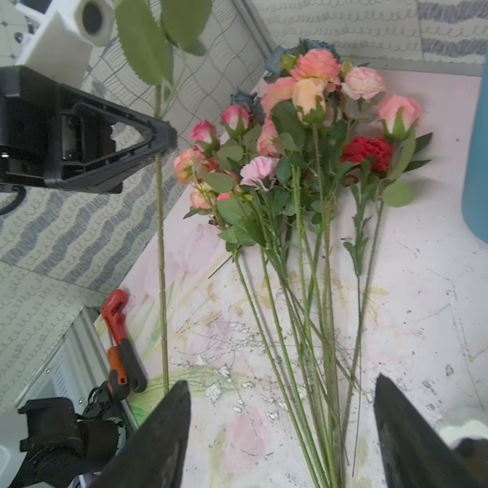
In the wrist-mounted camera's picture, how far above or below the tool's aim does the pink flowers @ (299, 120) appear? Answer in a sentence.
Moving 2.7 cm up aligns it.

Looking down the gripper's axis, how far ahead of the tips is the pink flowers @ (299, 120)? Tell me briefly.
The pink flowers @ (299, 120): 37.8 cm.

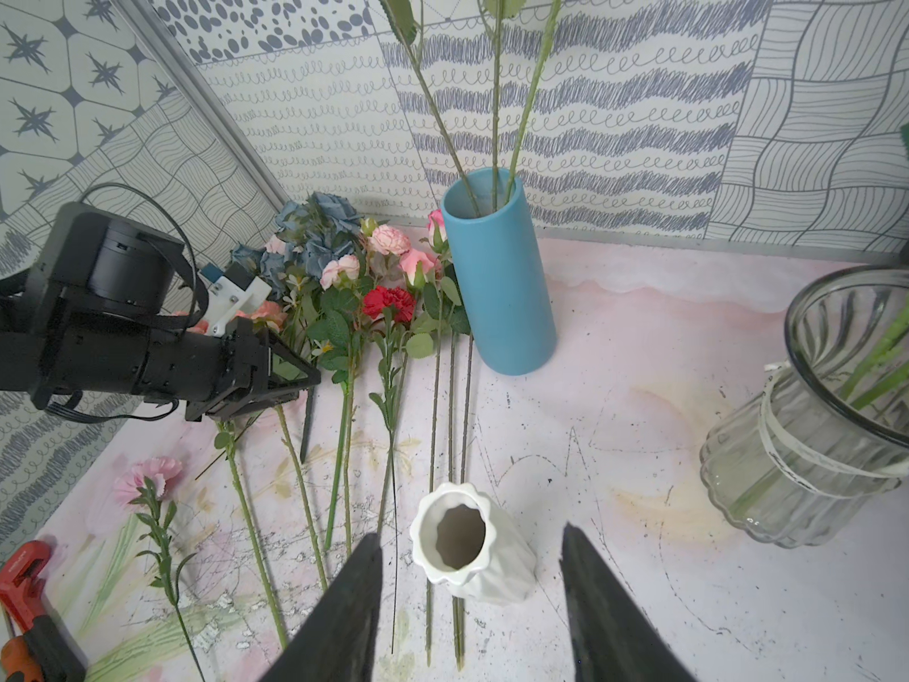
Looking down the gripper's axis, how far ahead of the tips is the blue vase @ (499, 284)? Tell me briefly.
The blue vase @ (499, 284): 26.7 cm.

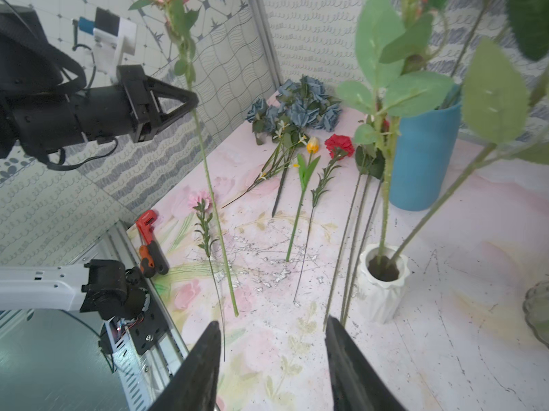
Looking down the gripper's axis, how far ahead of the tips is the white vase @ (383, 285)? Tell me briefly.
The white vase @ (383, 285): 12.4 cm.

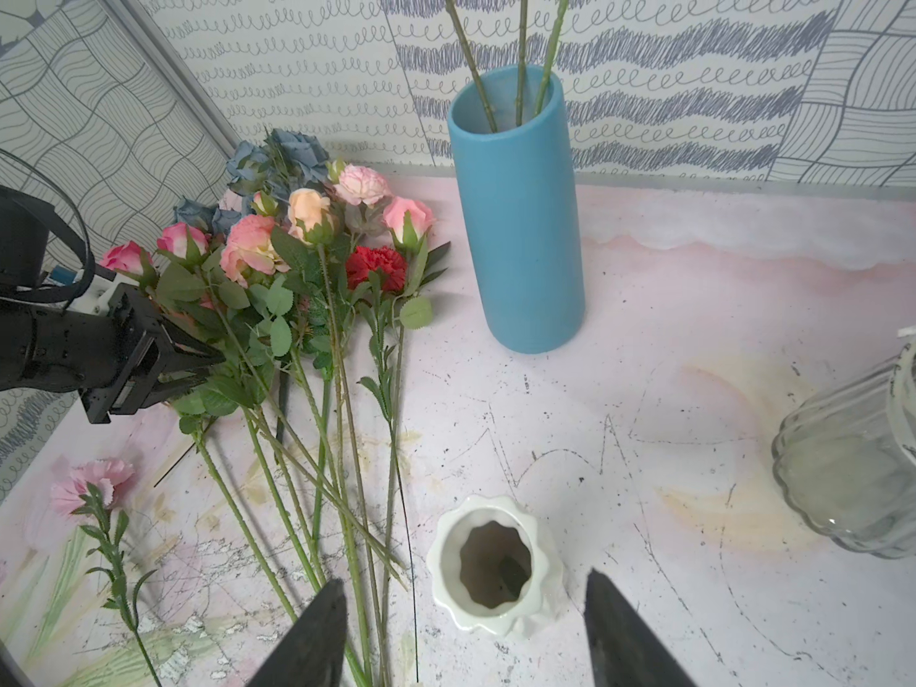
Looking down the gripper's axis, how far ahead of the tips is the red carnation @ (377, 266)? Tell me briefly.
The red carnation @ (377, 266): 38.0 cm.

